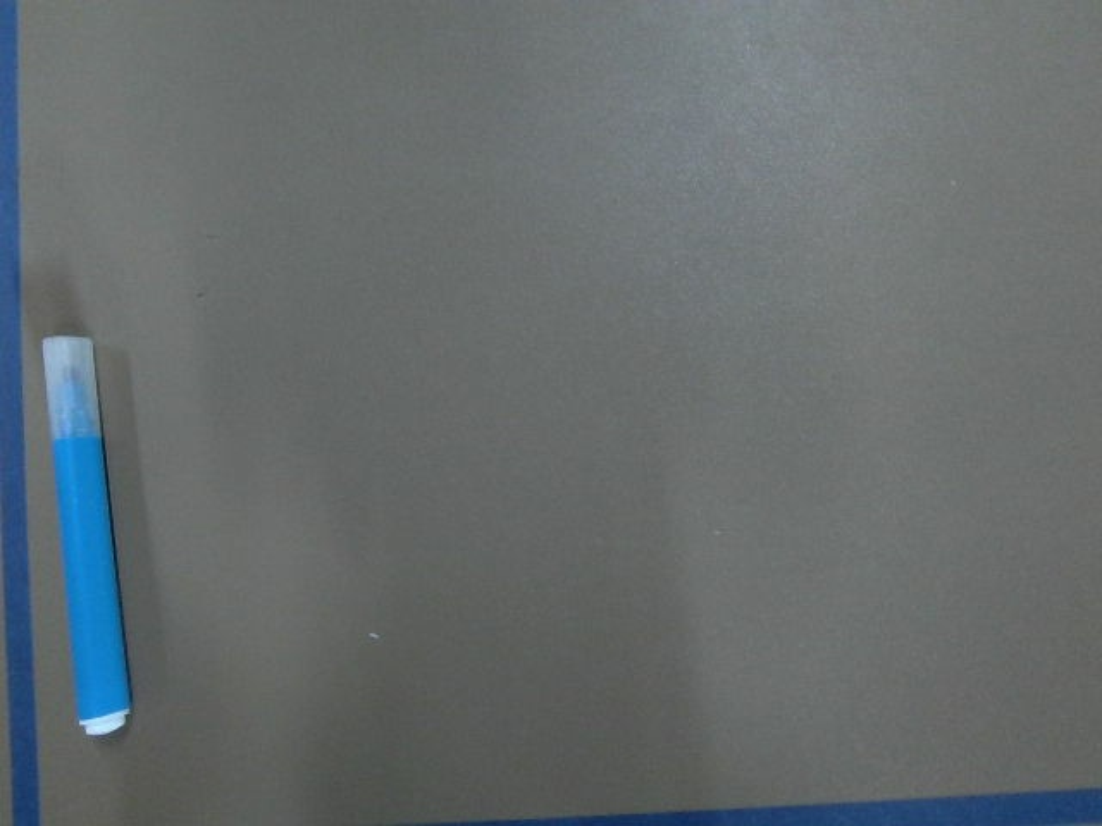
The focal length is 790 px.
**Question:** Okay, and how long is the blue pen at 71,369?
A) 6.7 centimetres
B) 13.3 centimetres
**Answer:** B)

**Question:** In this picture, how far from the camera is the blue pen at 71,369?
A) 17.9 centimetres
B) 27.1 centimetres
**Answer:** B)

